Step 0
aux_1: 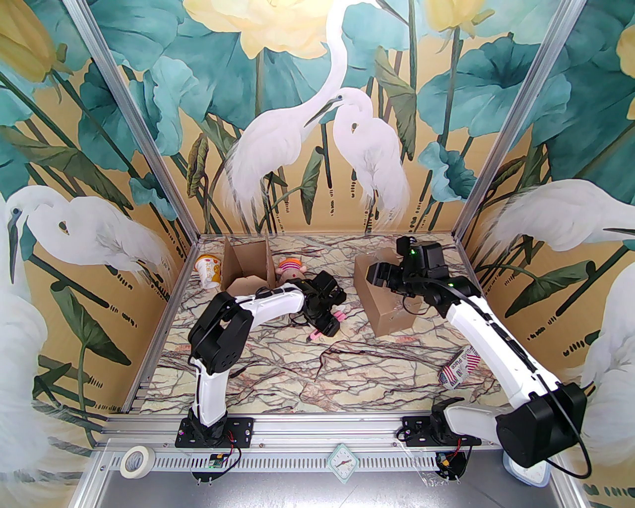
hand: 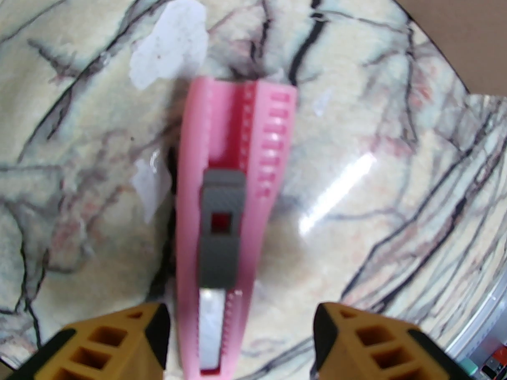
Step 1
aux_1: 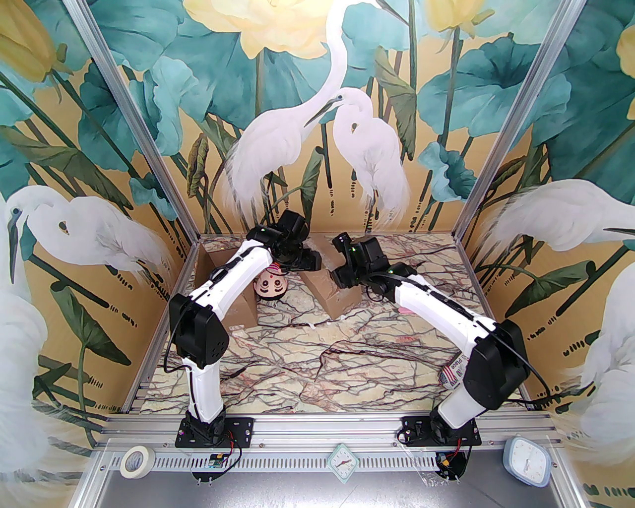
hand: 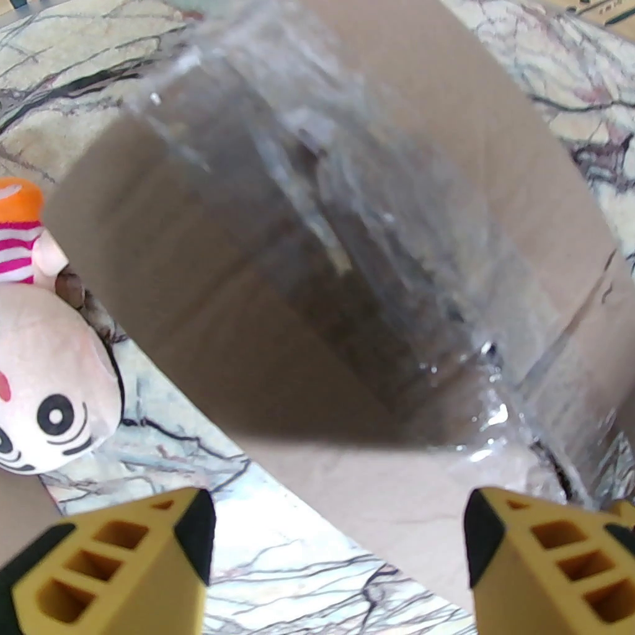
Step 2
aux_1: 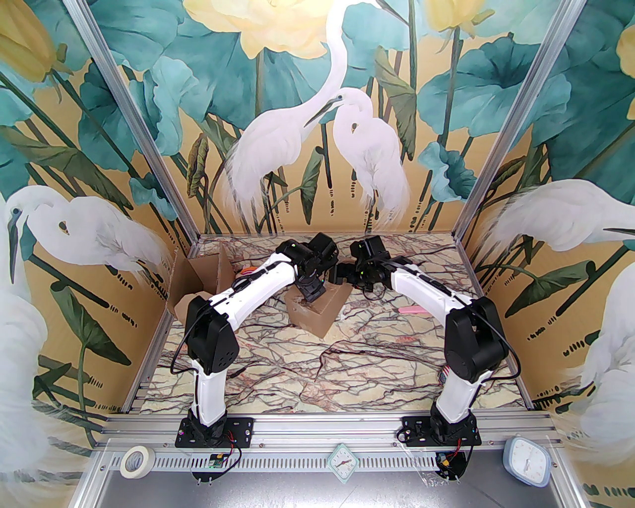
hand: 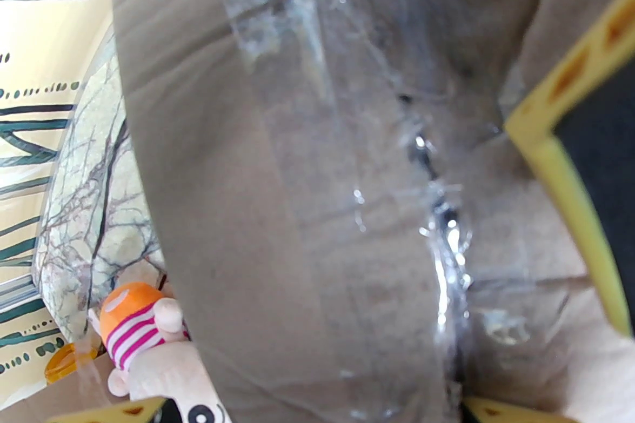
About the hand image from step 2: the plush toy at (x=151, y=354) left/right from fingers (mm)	118 left
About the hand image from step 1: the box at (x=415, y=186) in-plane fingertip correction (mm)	24 right and 64 up
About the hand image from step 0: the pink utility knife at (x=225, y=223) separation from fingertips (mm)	32
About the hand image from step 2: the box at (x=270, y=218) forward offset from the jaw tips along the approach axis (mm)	10
